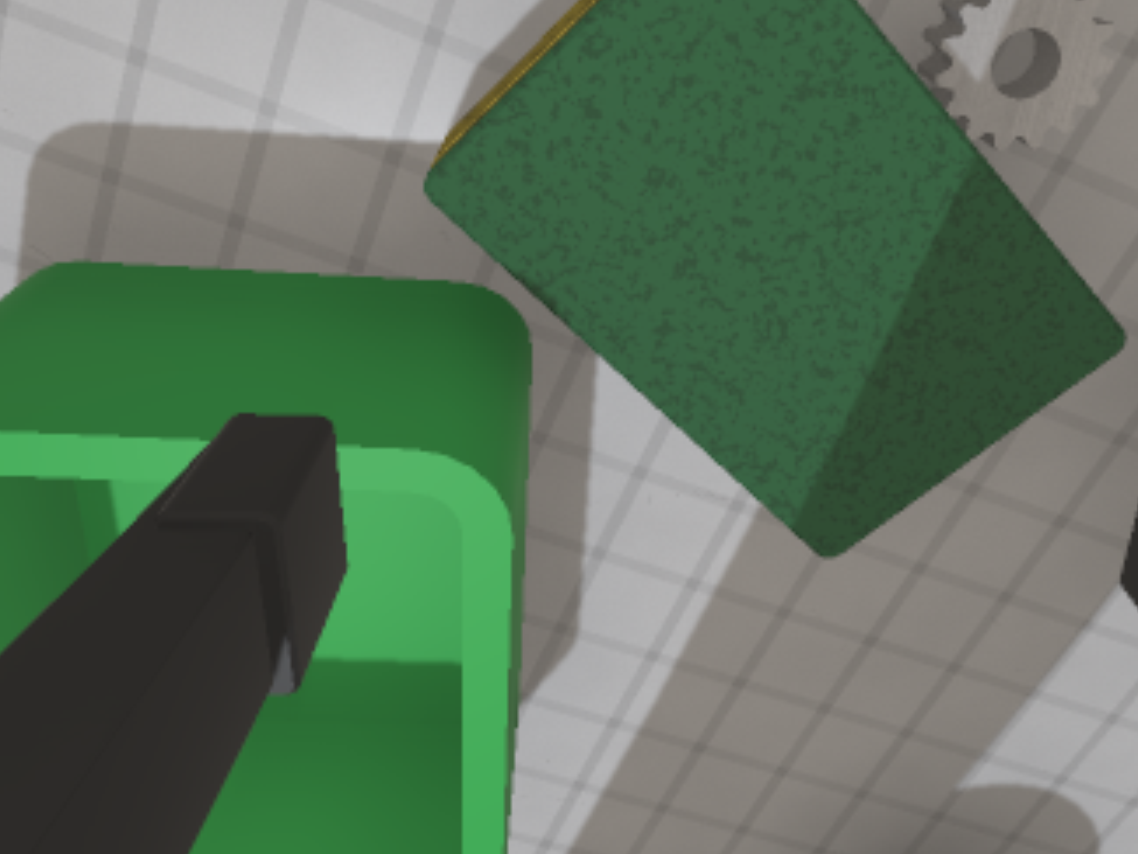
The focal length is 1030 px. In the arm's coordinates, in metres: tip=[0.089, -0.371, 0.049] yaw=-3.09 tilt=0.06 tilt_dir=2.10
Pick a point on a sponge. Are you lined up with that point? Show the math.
Sponge: pixel (772, 222)
Going straight down, the gripper lands at: (677, 226)
Error right in the image ≈ 0.015 m
Error up in the image ≈ 0.001 m
Image right, in the arm's axes = (cos(yaw), sin(yaw)) = (cos(-3.09), sin(-3.09)) = (-0.999, -0.052)
Image up, in the arm's axes = (-sin(yaw), cos(yaw)) = (0.052, -0.999)
Move = error right × image right + error up × image up = 0.015 × (-0.999, -0.052) + 0.001 × (0.052, -0.999) = (-0.015, -0.002) m
New position = tip + move = (0.089, -0.371) + (-0.015, -0.002) = (0.074, -0.373) m
Distance to move = √((-0.015)² + (-0.002)²) = 0.015 m
Lined up (within 0.02 m)? 0.015 < 0.02, so yes
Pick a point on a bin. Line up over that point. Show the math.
Bin: pixel (383, 680)
Going straight down, the gripper lands at: (677, 226)
Error right in the image ≈ -0.063 m
Error up in the image ≈ -0.126 m
Image right, in the arm's axes = (cos(yaw), sin(yaw)) = (cos(-3.09), sin(-3.09)) = (-0.999, -0.052)
Image up, in the arm's axes = (-sin(yaw), cos(yaw)) = (0.052, -0.999)
Move = error right × image right + error up × image up = -0.063 × (-0.999, -0.052) + (-0.126) × (0.052, -0.999) = (0.056, 0.129) m
New position = tip + move = (0.089, -0.371) + (0.056, 0.129) = (0.145, -0.242) m
Distance to move = √(0.056² + 0.129²) = 0.141 m
Lined up before the move (within 0.02 m)? 0.141 ≥ 0.02, so no
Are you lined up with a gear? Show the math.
Gear: pixel (1048, 68)
Going straight down, the gripper lands at: (677, 226)
Error right in the image ≈ 0.066 m
Error up in the image ≈ 0.024 m
Image right, in the arm's axes = (cos(yaw), sin(yaw)) = (cos(-3.09), sin(-3.09)) = (-0.999, -0.052)
Image up, in the arm's axes = (-sin(yaw), cos(yaw)) = (0.052, -0.999)
Move = error right × image right + error up × image up = 0.066 × (-0.999, -0.052) + 0.024 × (0.052, -0.999) = (-0.065, -0.027) m
New position = tip + move = (0.089, -0.371) + (-0.065, -0.027) = (0.024, -0.398) m
Distance to move = √((-0.065)² + (-0.027)²) = 0.070 m
Lined up (within 0.02 m)? 0.070 ≥ 0.02, so no
